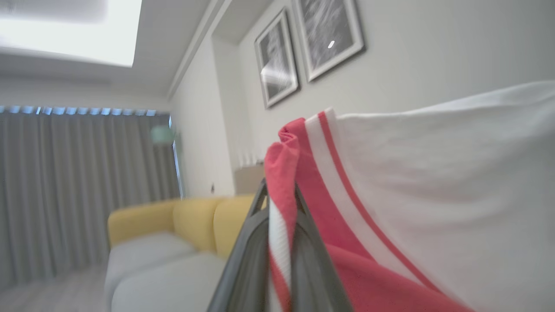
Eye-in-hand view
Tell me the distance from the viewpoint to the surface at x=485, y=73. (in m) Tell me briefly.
Maybe 0.75 m.
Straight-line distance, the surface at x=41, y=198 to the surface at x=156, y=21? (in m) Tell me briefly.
The distance is about 2.44 m.
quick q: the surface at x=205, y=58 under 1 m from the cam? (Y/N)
N
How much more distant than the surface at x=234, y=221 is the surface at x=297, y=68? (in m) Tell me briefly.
Around 0.28 m, I think.
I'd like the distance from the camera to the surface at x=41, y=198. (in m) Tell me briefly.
About 2.36 m from the camera.
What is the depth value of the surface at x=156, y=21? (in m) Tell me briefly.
Somewhere near 2.00 m.
